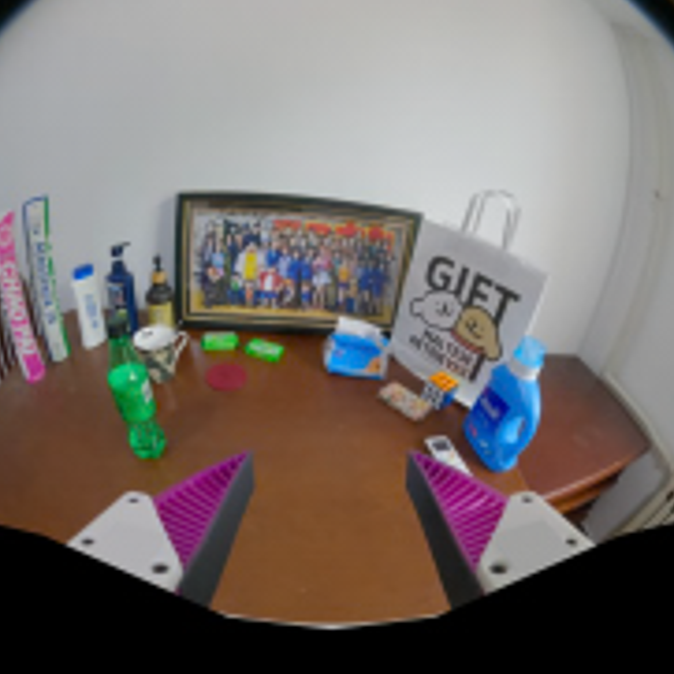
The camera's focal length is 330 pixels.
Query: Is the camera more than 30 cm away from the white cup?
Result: Yes
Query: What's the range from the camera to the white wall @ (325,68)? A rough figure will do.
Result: Roughly 59 cm
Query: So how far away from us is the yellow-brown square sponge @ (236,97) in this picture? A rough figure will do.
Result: I don't see the yellow-brown square sponge anywhere in the frame.
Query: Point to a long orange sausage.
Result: This photo doesn't show any long orange sausage.
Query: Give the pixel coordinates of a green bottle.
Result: (135,407)
